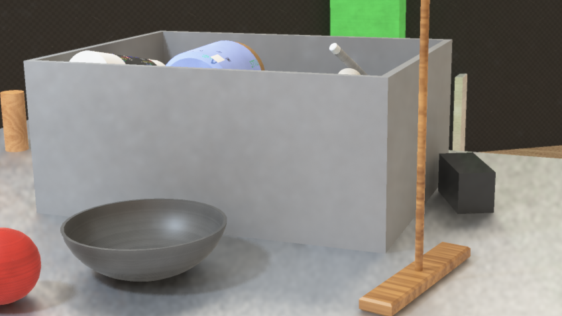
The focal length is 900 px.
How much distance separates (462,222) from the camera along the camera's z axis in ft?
3.118

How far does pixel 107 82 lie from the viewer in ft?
3.057

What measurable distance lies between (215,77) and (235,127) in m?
0.052

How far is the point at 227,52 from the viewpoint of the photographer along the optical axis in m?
1.016

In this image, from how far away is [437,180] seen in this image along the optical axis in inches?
42.28

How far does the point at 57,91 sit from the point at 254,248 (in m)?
0.275

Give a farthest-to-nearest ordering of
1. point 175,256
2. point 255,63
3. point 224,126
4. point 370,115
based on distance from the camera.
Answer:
point 255,63 > point 224,126 > point 370,115 > point 175,256

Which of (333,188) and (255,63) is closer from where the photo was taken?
(333,188)

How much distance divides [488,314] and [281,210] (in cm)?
24.8

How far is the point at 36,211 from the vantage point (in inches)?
39.58

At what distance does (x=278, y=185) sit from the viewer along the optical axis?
887 millimetres

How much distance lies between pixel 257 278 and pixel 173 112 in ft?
0.675

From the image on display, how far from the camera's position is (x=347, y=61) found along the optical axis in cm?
103.3

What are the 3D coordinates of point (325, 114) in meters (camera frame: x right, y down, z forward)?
(0.042, -0.041, 0.852)

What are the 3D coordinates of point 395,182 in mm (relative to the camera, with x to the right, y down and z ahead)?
(111, 24, 877)

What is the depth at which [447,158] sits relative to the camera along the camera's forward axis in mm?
1032

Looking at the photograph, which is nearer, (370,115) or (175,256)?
(175,256)

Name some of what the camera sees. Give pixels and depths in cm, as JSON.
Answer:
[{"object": "block", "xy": [466, 183], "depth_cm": 97.0}, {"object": "cylinder", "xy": [14, 120], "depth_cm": 127.6}, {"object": "bowl", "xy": [144, 233], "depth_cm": 88.4}]
